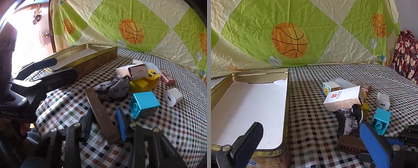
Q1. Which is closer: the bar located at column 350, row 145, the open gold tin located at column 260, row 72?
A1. The bar

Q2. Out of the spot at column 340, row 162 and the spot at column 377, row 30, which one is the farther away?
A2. The spot at column 377, row 30

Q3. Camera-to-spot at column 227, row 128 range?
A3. Roughly 16 cm

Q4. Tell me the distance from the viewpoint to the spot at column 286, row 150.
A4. Roughly 12 cm

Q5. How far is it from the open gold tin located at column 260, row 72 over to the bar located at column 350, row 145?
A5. Roughly 32 cm

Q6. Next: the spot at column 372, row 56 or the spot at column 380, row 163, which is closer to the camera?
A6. The spot at column 380, row 163

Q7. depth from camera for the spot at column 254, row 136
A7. Roughly 8 cm

